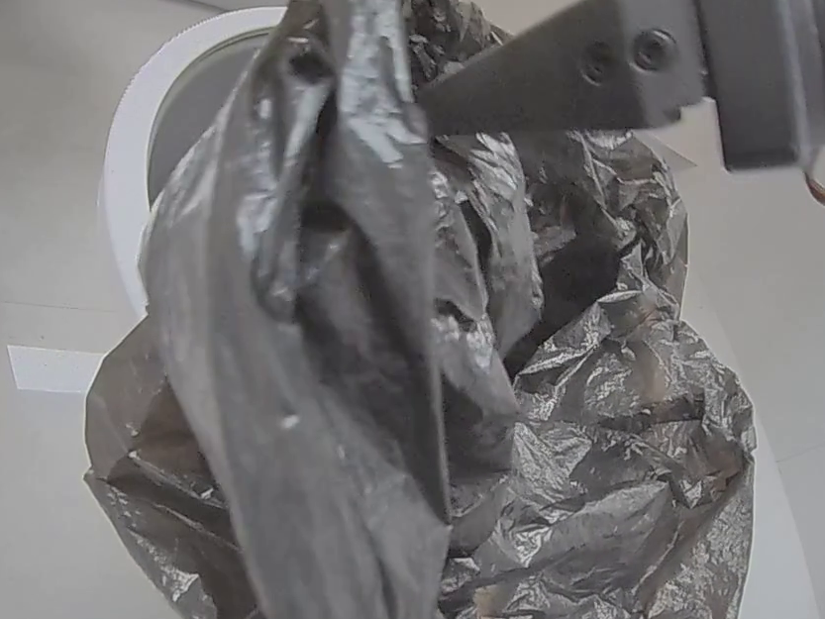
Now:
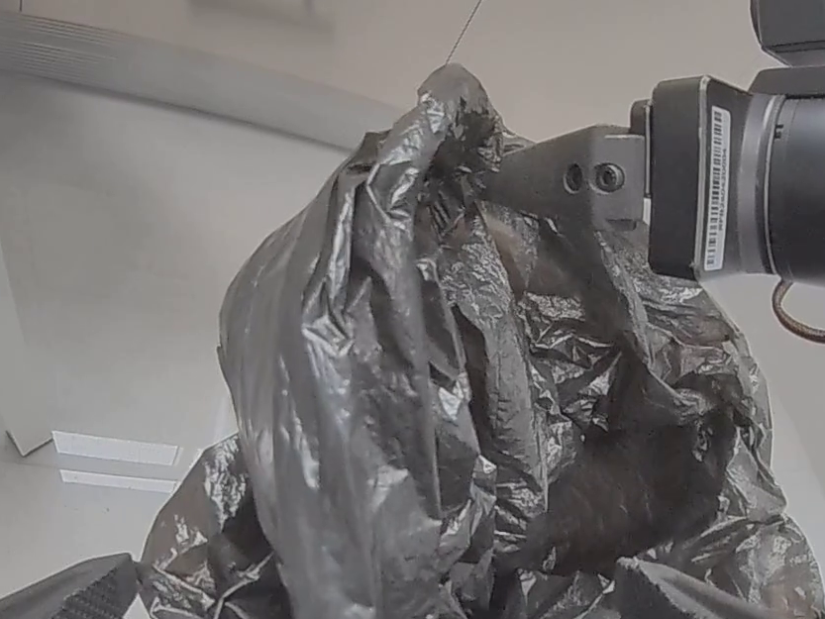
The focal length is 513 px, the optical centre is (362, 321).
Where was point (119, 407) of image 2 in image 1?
[55, 247]
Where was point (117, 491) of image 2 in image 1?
[52, 320]
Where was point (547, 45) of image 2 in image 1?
out of view
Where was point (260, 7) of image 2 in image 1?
out of view
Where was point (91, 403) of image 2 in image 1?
[28, 244]
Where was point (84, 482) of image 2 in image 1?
[21, 313]
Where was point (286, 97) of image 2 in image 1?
out of view
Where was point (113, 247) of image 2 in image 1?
[51, 107]
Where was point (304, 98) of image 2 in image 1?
out of view
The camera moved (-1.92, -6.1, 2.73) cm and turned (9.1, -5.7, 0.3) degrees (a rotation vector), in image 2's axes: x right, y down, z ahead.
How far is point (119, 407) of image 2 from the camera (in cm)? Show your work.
Match in image 1: (55, 247)
Lens distortion: too large to triangulate
Depth ≈ 35.7 cm
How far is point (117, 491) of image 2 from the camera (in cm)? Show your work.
Match in image 1: (52, 320)
Lens distortion: too large to triangulate
Depth ≈ 32.1 cm
